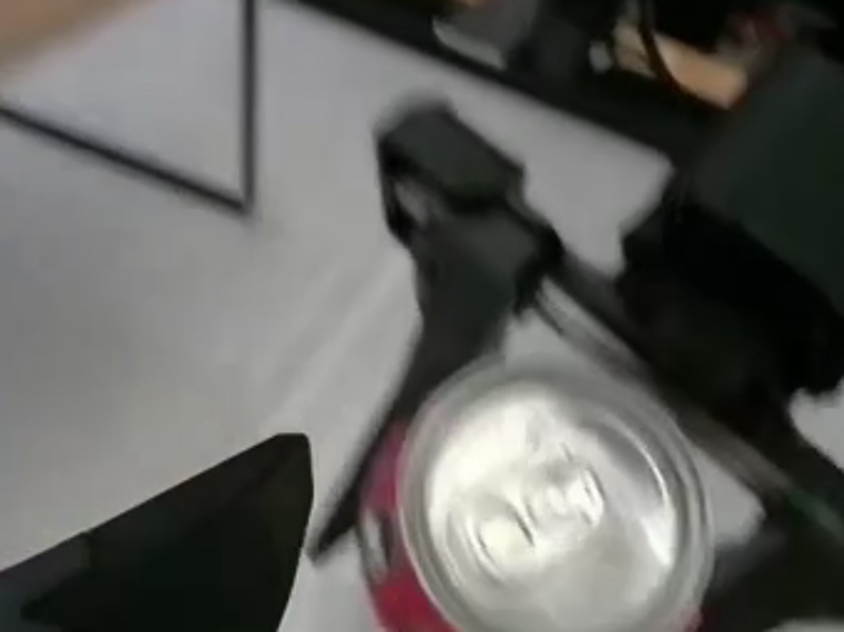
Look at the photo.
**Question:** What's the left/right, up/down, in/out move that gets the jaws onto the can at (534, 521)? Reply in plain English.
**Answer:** 0.2 inches left, 0.9 inches down and 0.8 inches forward.

